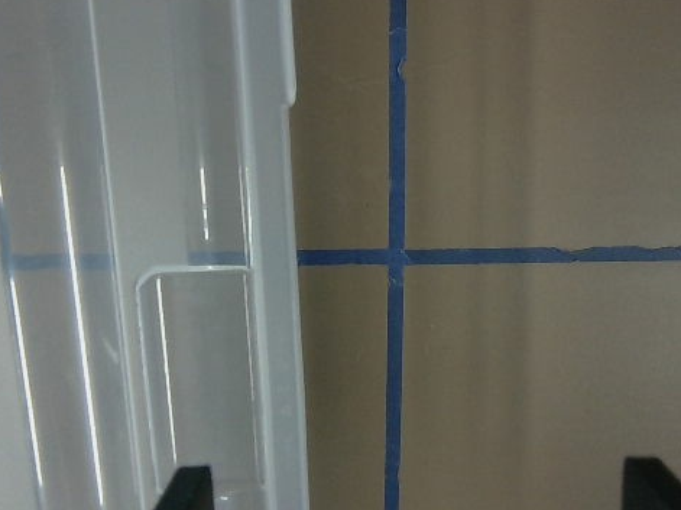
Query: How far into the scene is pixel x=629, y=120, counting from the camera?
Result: 0.405 m.
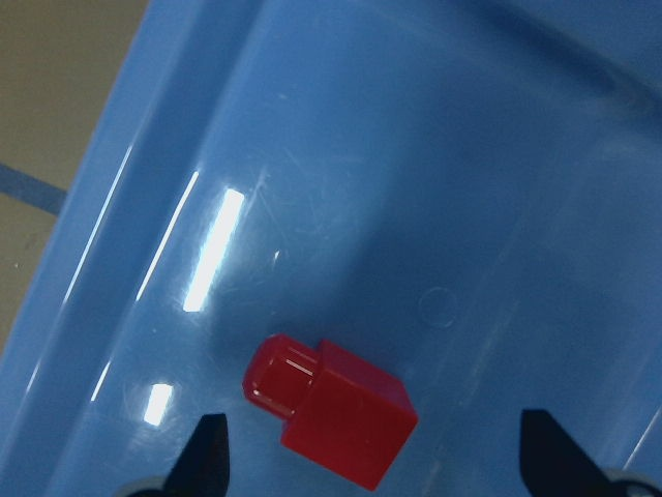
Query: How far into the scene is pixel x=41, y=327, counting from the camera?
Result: 0.164 m.
